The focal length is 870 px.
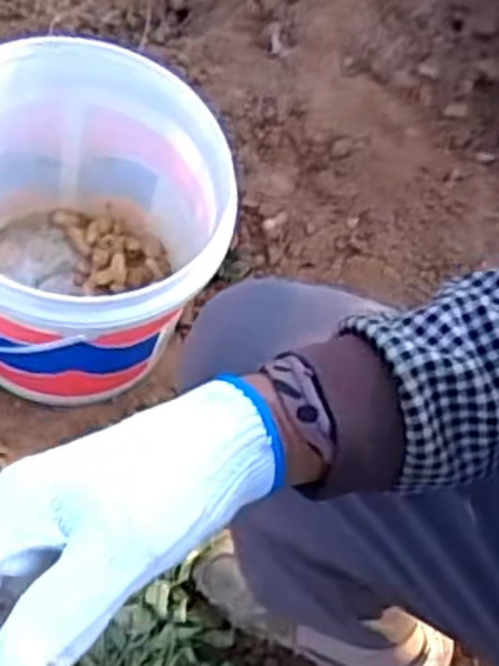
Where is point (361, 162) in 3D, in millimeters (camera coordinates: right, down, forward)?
(129, -195, 1008)

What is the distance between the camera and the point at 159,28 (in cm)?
113.9

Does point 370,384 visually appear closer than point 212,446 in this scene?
No

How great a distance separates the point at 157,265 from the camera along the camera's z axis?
94.1cm

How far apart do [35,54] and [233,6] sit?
1.417 feet

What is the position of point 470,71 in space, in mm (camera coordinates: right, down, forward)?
(275, -324, 1094)

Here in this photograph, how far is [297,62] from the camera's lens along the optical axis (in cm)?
106.3

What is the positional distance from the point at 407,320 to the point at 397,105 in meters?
0.718

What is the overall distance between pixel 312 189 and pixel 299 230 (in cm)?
5.4

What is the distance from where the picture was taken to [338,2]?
1.108 metres

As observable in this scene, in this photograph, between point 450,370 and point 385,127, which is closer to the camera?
point 450,370

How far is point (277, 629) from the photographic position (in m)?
0.740

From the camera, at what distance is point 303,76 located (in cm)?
106.0

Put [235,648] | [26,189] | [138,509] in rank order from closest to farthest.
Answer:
[138,509]
[235,648]
[26,189]

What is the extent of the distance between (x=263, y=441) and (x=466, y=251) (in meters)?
0.673

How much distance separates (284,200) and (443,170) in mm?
193

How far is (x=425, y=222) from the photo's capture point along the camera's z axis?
98.3cm

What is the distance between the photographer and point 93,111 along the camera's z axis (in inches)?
33.42

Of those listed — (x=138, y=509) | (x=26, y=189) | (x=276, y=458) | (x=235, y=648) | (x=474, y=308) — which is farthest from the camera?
(x=26, y=189)

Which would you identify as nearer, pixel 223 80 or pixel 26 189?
pixel 26 189

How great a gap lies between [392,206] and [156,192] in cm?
27.5

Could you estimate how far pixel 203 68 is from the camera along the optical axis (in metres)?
1.059

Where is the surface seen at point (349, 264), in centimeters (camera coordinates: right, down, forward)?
(10.9, -7.4, 95.0)
